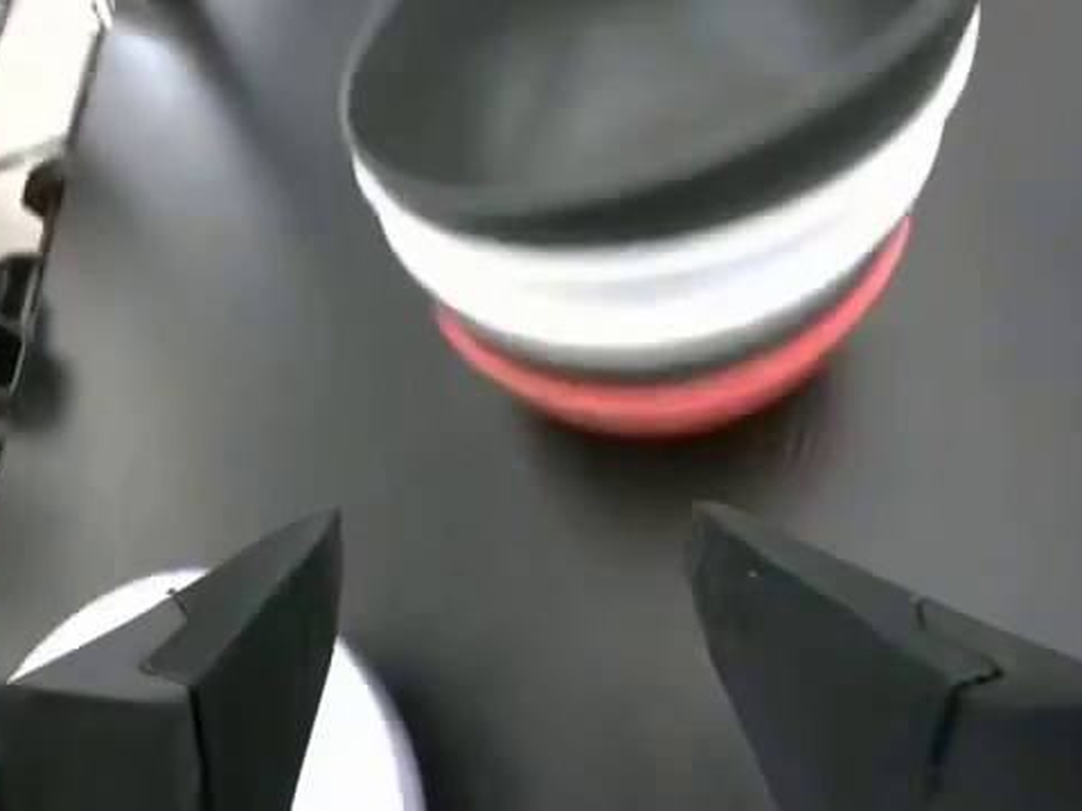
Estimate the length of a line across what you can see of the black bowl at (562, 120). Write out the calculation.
Physical span ≈ 12.2 cm
Edges: (346, 121), (902, 121)
Span in pixels = 902 − 346 = 556 px
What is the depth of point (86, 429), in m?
0.36
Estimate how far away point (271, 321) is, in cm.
35.1
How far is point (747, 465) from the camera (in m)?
0.25
